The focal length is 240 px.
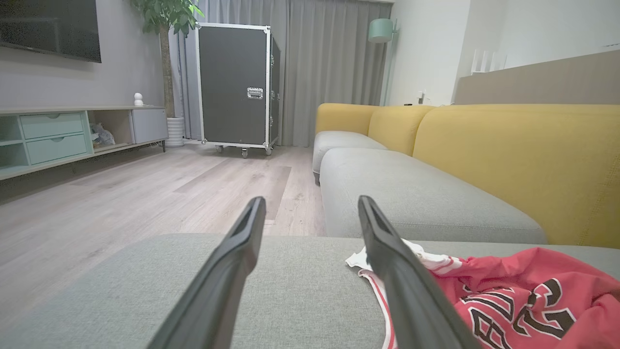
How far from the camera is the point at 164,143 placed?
8.546 ft

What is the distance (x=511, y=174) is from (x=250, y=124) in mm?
2213

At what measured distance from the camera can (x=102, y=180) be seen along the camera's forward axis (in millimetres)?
1644

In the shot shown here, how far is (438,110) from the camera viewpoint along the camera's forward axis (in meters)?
1.41

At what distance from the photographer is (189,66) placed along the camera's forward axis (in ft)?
10.57

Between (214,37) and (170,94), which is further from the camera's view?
(170,94)

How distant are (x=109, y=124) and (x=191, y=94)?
145.1cm

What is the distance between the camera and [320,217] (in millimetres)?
1341

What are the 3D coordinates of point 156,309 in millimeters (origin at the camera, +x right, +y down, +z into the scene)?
(-166, 135, 250)

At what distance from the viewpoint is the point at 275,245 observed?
39.3cm

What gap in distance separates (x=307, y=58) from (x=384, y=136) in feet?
6.23

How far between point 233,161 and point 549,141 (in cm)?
231.8

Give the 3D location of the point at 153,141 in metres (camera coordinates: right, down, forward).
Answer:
(-1.570, -0.438, 2.349)

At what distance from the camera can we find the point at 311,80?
3.37 m

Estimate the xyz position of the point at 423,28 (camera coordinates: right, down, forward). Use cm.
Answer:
(109.3, -150.1, 221.5)

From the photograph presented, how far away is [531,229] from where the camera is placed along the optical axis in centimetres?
62.1

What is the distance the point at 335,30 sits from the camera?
10.517 feet

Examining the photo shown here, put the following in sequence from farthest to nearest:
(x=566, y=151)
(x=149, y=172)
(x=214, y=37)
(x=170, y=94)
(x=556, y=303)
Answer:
(x=170, y=94), (x=214, y=37), (x=149, y=172), (x=566, y=151), (x=556, y=303)

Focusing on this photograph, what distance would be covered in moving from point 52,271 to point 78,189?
0.94m

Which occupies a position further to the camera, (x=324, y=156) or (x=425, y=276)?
(x=324, y=156)

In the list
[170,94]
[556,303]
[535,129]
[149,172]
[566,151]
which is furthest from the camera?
[170,94]

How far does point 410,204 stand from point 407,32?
8.957 feet

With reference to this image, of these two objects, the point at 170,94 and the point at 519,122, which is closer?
the point at 519,122
